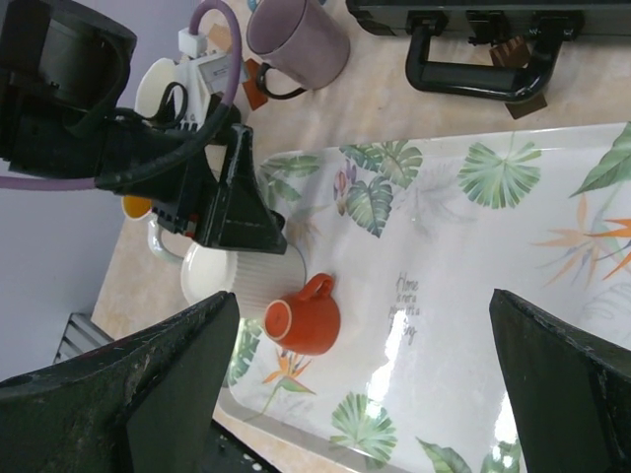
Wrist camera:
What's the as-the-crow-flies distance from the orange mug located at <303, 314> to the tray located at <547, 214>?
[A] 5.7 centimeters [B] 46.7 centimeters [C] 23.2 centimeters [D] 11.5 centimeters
[C] 23.2 centimeters

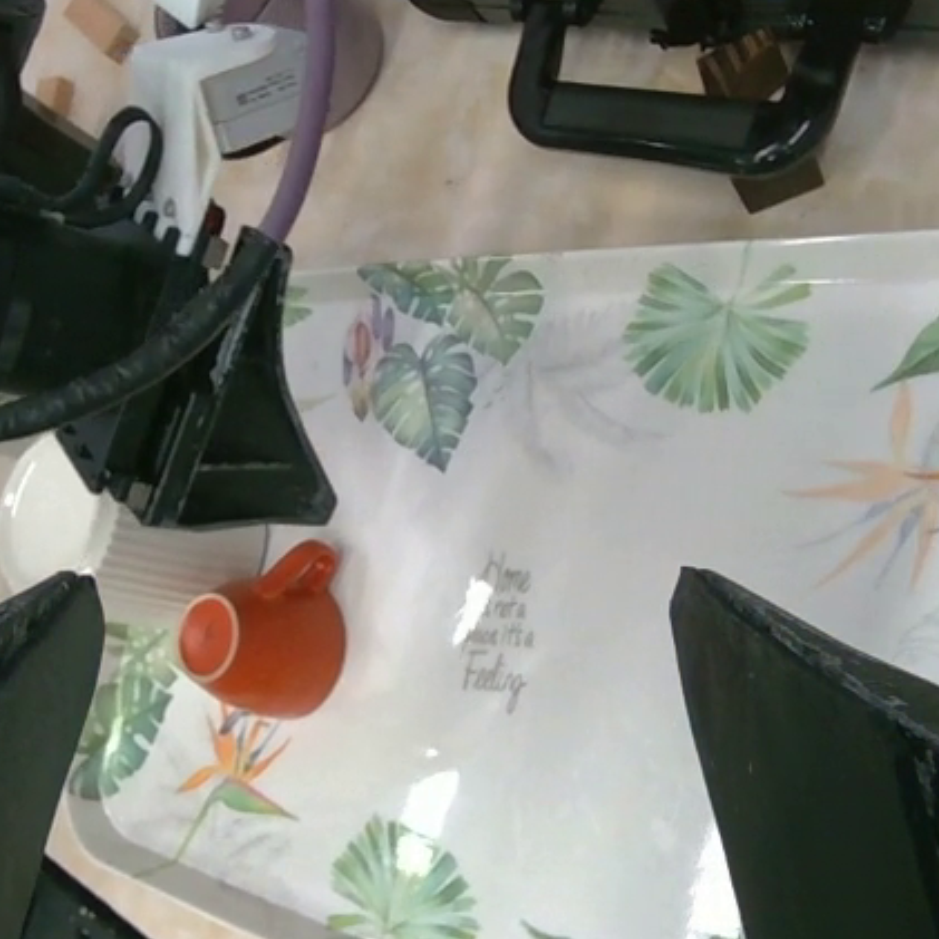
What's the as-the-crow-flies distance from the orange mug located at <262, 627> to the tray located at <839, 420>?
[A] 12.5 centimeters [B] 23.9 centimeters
[B] 23.9 centimeters

